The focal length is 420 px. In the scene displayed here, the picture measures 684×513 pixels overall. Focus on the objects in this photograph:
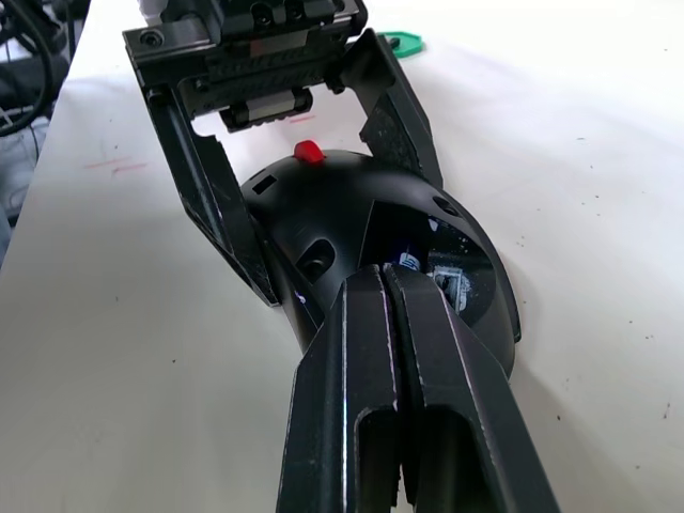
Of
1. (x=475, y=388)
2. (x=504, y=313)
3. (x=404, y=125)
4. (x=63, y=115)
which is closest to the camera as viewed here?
(x=475, y=388)

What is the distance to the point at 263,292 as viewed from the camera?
11.9 centimetres

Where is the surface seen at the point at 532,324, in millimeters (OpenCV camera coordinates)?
(59, 22, 130)

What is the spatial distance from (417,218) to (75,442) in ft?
0.38

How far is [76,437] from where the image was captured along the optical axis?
11.7cm

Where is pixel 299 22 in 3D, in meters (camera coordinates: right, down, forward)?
(-0.013, -0.071, 0.129)

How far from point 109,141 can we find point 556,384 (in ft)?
0.80

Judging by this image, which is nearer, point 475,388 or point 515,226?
point 475,388

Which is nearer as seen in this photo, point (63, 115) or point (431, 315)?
point (431, 315)

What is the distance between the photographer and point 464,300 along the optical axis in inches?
4.34

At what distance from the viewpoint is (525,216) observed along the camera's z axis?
165mm

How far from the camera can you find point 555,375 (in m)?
0.12

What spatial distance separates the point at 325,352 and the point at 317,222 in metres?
0.06

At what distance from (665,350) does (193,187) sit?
14.6cm

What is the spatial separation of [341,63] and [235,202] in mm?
75

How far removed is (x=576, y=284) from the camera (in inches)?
5.54

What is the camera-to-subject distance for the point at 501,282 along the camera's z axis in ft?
0.40

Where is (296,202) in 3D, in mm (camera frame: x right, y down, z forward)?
(-14, -16, 128)

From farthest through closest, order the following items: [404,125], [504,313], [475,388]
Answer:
[404,125], [504,313], [475,388]

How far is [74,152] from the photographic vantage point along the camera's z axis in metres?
0.23

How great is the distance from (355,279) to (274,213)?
2.22 inches

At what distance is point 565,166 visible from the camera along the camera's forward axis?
187 mm
